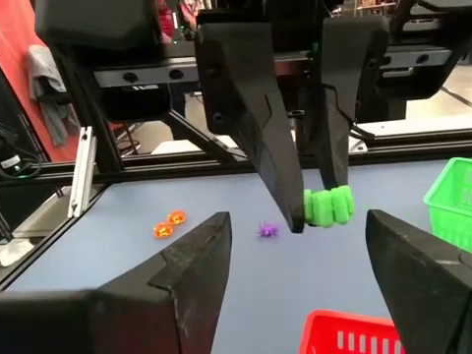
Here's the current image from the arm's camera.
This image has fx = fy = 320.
Do you know how far the fingertips are from the small purple plastic spider in cm? No need to be exact. Format: JSON -> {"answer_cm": 28}
